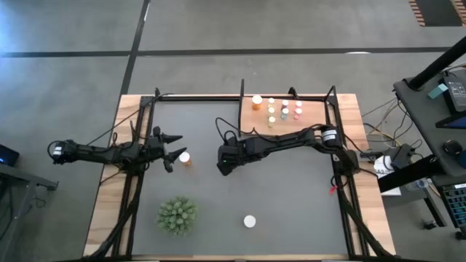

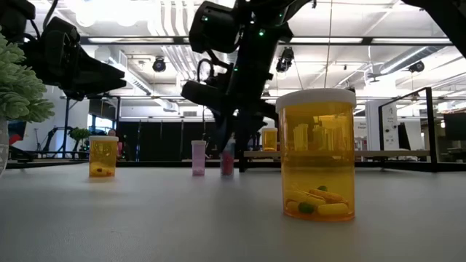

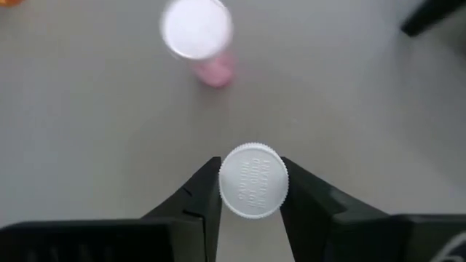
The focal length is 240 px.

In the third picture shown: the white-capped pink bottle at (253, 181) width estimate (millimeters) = 25
